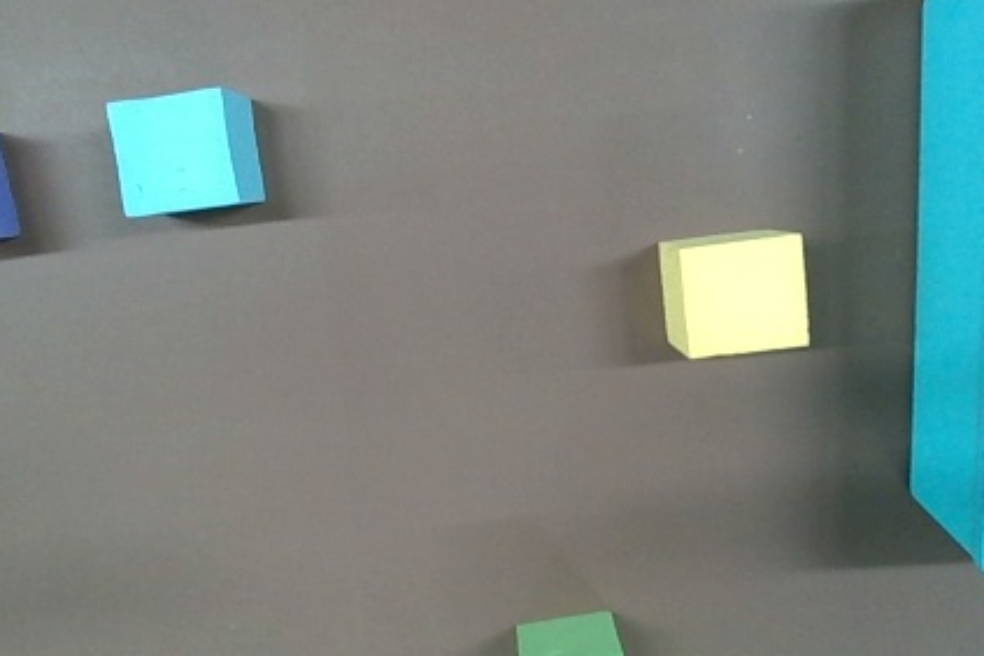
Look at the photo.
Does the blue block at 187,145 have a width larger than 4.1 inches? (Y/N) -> N.
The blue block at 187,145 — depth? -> 461 millimeters.
